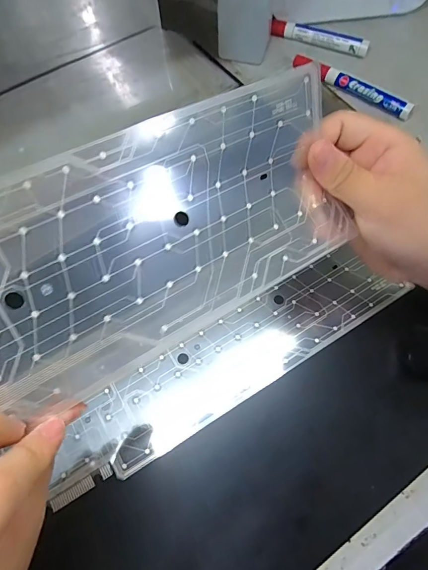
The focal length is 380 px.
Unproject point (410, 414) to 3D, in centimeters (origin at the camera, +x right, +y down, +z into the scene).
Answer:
(14.4, 9.5, 27.6)

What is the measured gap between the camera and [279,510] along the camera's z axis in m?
0.257

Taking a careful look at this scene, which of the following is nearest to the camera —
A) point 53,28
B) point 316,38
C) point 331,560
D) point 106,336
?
point 106,336

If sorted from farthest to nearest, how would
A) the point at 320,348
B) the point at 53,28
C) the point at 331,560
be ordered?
the point at 53,28, the point at 320,348, the point at 331,560

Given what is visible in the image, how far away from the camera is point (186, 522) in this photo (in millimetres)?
256

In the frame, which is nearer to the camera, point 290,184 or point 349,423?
point 290,184

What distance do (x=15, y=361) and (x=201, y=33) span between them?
0.465 meters

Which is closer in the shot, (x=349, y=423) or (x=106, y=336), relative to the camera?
(x=106, y=336)

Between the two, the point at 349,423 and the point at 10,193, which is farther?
the point at 349,423

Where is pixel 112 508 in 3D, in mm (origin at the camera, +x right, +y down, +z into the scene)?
(-70, 154, 259)

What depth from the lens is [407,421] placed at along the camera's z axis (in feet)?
0.904

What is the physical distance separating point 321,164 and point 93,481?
26.4 cm

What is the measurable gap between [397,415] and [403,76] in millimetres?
370

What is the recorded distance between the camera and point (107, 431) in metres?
0.281

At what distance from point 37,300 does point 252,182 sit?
0.135m

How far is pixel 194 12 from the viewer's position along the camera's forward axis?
0.488 m

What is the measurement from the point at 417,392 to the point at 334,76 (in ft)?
1.093

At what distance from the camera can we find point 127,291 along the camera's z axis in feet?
0.649

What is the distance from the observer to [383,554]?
0.804 ft

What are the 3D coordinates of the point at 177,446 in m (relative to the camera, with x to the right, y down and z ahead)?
(-0.027, 0.118, 0.275)

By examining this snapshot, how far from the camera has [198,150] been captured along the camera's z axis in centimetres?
20.3

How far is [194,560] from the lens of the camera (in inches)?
9.69
